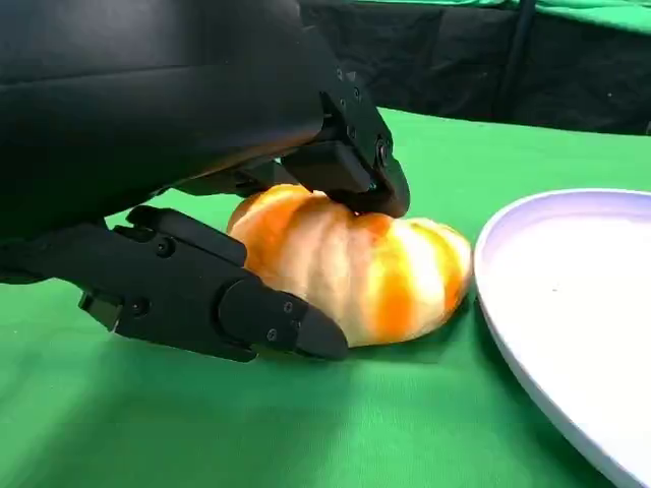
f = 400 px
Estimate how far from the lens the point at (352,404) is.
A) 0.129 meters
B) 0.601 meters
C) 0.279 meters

A)

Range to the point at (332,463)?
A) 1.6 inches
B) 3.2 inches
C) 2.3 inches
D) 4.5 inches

D)

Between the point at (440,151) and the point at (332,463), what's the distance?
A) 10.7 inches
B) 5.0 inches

A)

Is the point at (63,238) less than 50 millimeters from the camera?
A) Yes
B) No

B)

